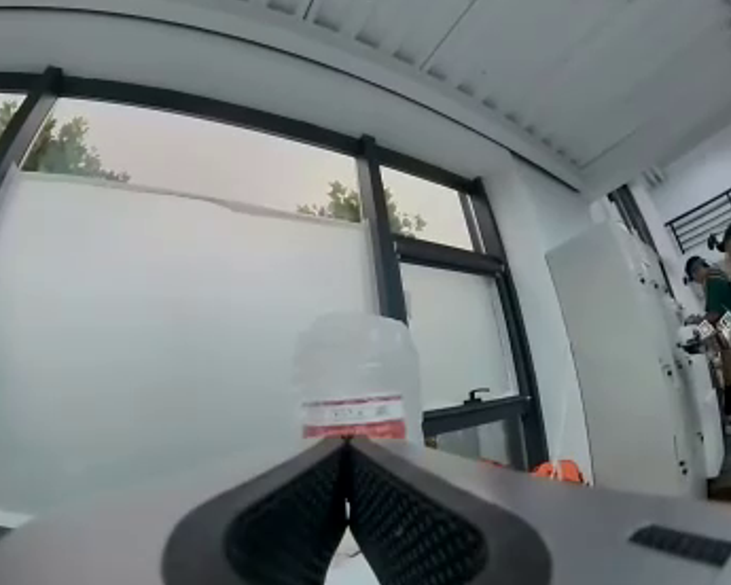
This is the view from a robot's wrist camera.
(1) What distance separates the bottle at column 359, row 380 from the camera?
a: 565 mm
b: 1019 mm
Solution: a
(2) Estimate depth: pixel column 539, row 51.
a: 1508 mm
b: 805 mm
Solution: a
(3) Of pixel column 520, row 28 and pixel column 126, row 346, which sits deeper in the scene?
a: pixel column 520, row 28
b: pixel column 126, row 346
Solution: a
